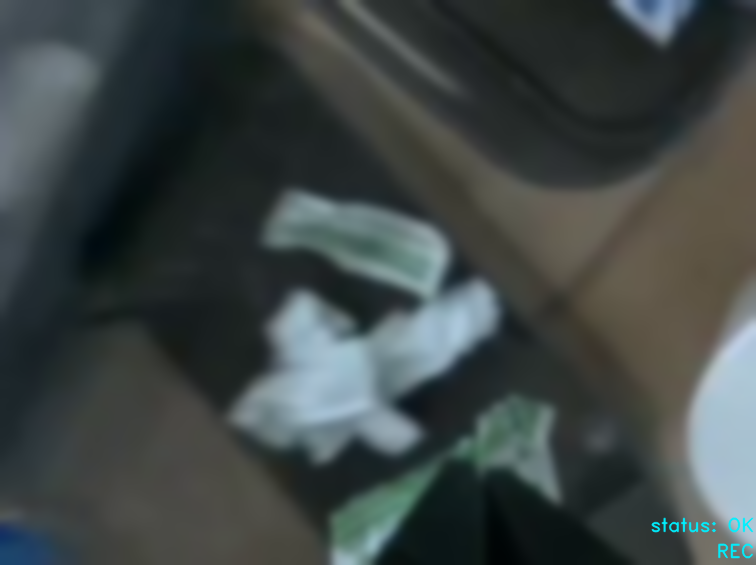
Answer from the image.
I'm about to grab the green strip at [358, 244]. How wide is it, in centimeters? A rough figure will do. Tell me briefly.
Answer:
About 2 cm.
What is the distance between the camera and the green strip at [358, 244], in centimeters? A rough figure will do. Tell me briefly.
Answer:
Around 22 cm.
